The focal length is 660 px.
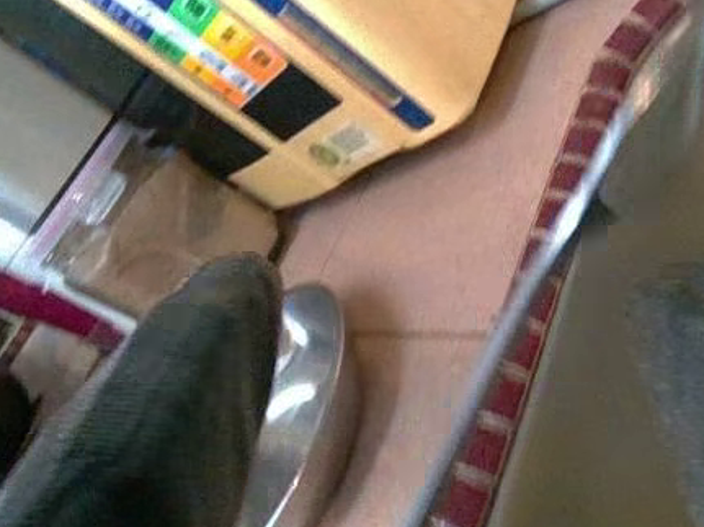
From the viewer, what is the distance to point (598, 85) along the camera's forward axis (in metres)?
0.276

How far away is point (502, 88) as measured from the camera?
0.341m

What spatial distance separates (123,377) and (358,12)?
0.822ft

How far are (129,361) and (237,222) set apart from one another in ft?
1.311

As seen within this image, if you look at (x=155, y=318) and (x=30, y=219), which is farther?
(x=30, y=219)

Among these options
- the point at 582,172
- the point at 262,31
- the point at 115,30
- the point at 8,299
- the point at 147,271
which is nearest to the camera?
the point at 582,172

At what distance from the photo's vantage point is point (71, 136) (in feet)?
1.455

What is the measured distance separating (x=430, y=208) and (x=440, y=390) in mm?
114

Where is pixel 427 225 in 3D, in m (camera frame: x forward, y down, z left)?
(0.328, -0.019, -0.038)

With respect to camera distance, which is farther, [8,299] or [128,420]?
[8,299]

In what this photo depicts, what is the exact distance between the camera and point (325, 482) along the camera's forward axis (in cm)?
26.0

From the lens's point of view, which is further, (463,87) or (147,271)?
(147,271)

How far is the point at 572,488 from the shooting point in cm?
23.0

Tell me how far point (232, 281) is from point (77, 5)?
1.040 feet

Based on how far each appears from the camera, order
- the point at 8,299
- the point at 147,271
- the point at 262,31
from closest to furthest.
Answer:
the point at 262,31
the point at 147,271
the point at 8,299

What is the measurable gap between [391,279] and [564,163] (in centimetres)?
10.7

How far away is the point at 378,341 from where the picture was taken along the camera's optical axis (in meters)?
0.308

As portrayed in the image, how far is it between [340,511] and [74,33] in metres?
0.301

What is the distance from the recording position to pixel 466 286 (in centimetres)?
27.5

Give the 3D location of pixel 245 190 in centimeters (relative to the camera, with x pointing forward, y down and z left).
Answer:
(46.9, -5.3, 7.5)

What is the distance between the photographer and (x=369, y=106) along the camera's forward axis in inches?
12.63

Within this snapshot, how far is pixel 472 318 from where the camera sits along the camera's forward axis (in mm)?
260

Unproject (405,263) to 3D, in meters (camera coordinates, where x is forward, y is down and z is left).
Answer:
(0.326, 0.000, -0.027)
